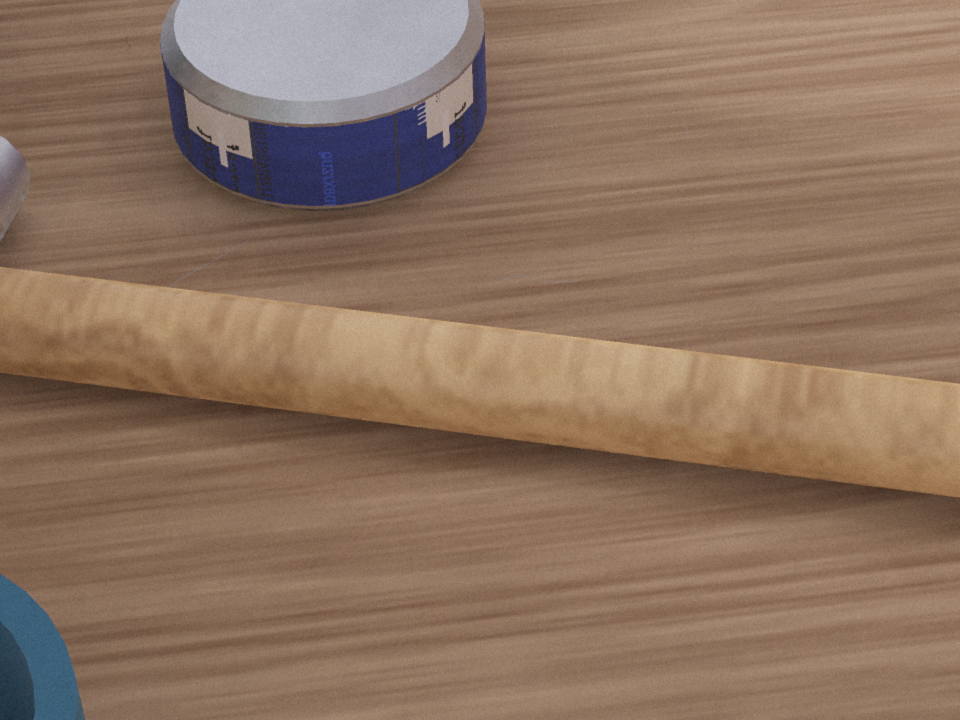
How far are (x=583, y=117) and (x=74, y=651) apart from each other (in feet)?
0.712

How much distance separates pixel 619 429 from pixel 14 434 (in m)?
0.142

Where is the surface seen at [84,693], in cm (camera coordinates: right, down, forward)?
(-8.2, 6.9, 46.5)

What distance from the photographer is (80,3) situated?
2.145 ft

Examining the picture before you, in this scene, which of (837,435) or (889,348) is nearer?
(837,435)

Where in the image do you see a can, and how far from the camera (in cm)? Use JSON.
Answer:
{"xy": [324, 95], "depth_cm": 55.8}

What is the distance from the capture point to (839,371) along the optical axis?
496 mm

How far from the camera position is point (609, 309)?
0.549 m

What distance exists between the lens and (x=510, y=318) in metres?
0.548

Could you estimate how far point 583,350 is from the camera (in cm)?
50.1

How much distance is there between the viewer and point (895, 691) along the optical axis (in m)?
0.460

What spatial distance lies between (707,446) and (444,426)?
60 millimetres

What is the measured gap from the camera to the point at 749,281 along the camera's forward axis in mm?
555

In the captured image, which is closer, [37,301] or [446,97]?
[37,301]

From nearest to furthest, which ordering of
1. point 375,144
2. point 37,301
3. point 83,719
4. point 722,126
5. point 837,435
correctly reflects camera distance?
point 83,719 → point 837,435 → point 37,301 → point 375,144 → point 722,126

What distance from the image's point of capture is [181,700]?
463mm

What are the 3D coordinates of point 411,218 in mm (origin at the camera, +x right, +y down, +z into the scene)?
(-18, -36, 577)

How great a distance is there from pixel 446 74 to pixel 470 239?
4.2 cm
